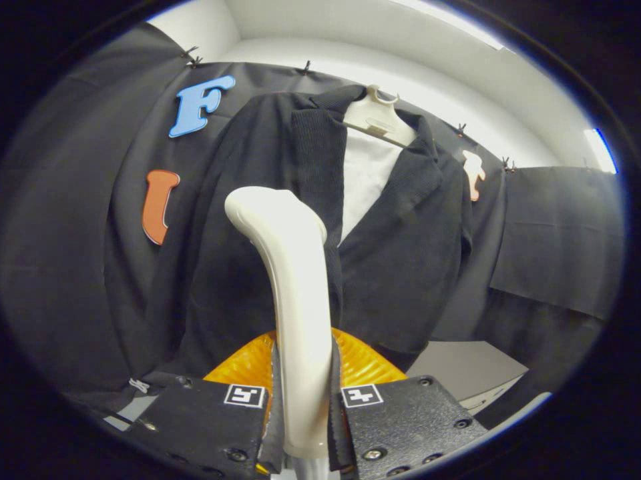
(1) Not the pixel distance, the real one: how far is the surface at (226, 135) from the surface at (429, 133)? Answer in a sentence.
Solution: Measured point to point, the surface at (226, 135) and the surface at (429, 133) are 0.302 m apart.
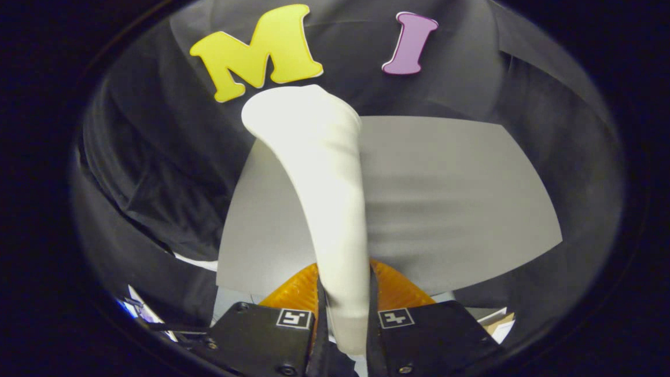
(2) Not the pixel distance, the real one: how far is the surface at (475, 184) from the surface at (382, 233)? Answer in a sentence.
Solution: Measured point to point, the surface at (475, 184) and the surface at (382, 233) are 0.154 m apart.
